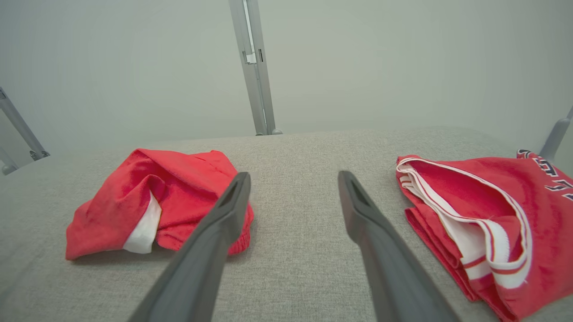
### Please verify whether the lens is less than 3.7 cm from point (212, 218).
nope

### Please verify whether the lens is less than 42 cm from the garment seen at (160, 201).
yep

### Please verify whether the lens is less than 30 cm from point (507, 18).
nope

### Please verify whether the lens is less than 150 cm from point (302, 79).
yep

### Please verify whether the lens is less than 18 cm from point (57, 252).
nope

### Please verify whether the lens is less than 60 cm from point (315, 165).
yep

